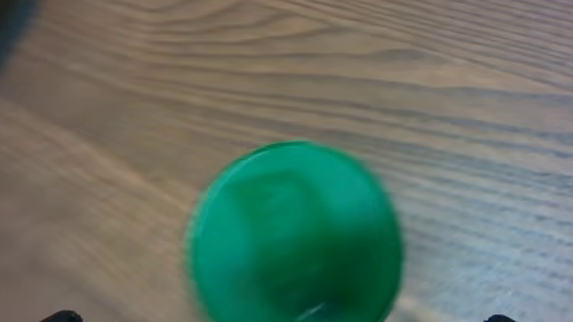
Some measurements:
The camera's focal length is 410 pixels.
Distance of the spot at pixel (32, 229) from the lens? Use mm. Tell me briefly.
Around 244 mm.
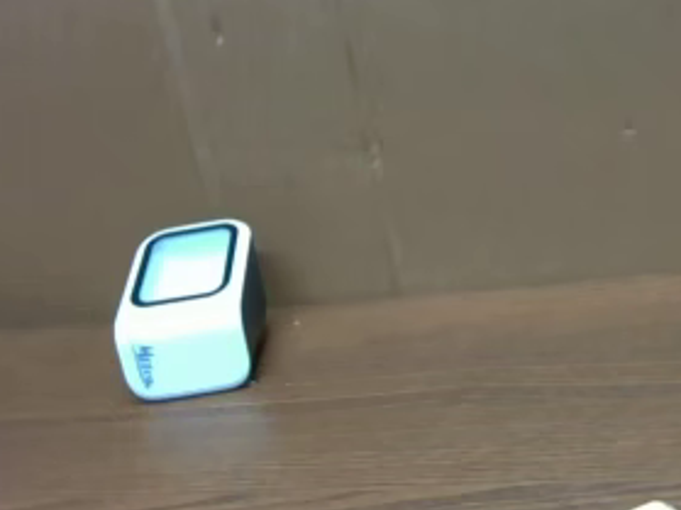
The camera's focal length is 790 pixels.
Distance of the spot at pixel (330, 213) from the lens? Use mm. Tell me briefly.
Around 652 mm.
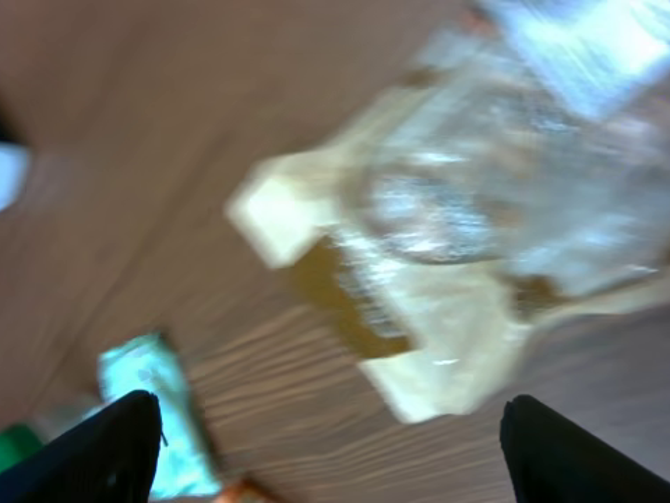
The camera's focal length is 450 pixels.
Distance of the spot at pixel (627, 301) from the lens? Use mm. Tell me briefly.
Around 184 mm.
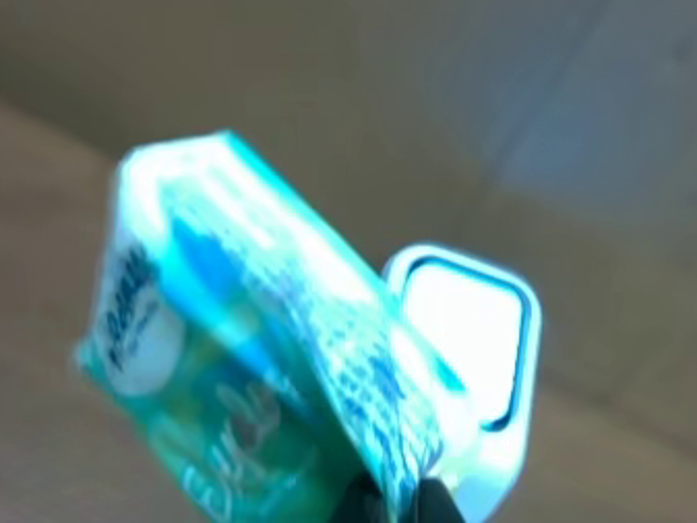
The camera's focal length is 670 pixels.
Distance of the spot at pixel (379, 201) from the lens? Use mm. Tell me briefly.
Around 419 mm.
